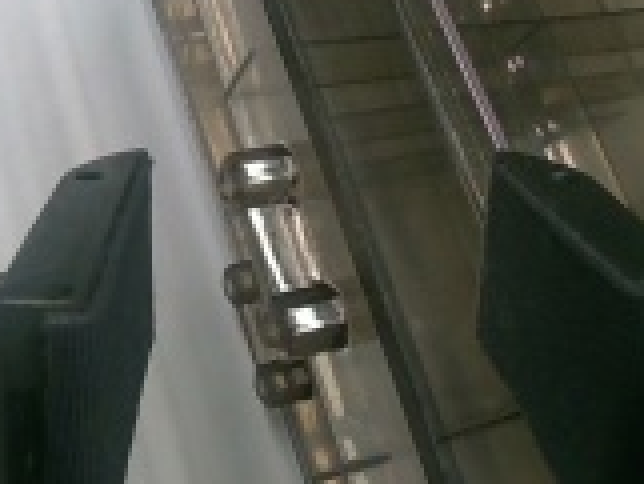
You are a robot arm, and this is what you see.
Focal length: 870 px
farther one between the spot at pixel (78, 378) and the spot at pixel (174, 162): The spot at pixel (174, 162)
the spot at pixel (630, 418) observed depth: 78 mm
lens-to-spot at pixel (418, 2) distance: 149 mm
the spot at pixel (450, 126) distance from lens: 138 mm
